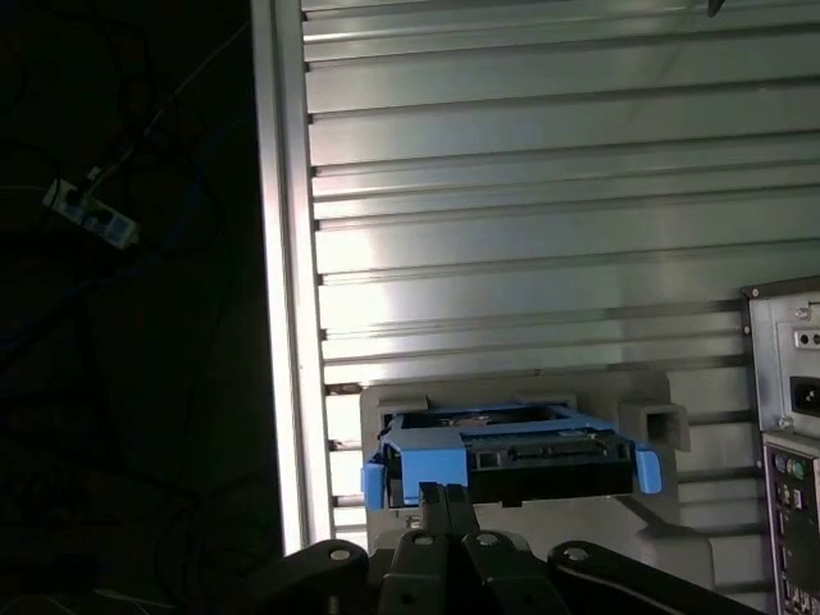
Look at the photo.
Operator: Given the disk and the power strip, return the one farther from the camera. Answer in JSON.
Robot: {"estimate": "power strip"}
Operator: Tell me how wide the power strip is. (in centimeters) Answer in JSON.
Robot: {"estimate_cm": 8}
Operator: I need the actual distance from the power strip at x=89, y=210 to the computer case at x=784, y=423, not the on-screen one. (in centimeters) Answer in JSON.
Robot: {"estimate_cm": 136}
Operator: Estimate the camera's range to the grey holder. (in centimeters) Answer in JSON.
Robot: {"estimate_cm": 33}
